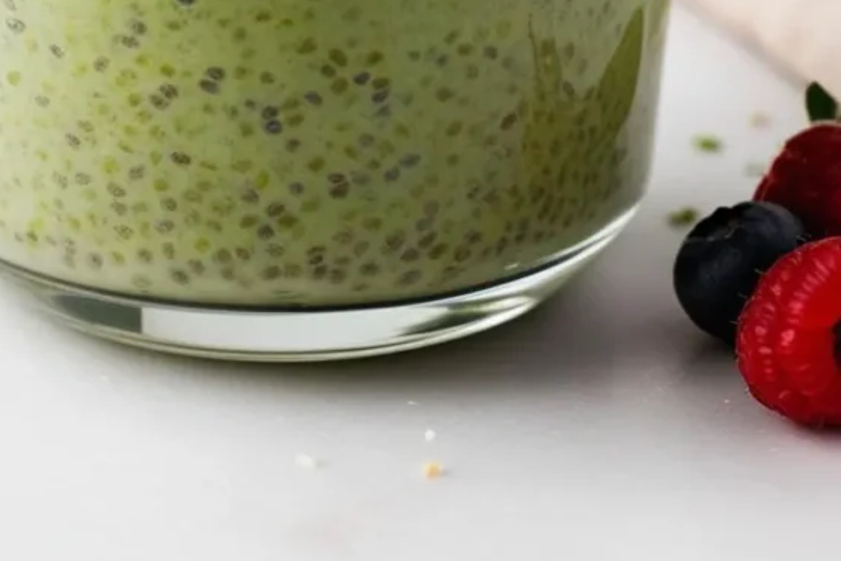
The vector from the blueberry @ (731,261) to point (183,180) has a length of 6 centimetres.
In this image, the depth of point (169,281) is roughly 33 centimetres.
The z-distance from the camera to the blueberry @ (731,261) is 34 centimetres.
Measured from the camera, point (823,3) is 43 centimetres away.
The real-world distance between point (823,3) and point (41,89) is approximately 14 centimetres.
The z-distance from the camera to point (183,180) is 33 centimetres.
The scene depth at point (41,89) is 33 centimetres.
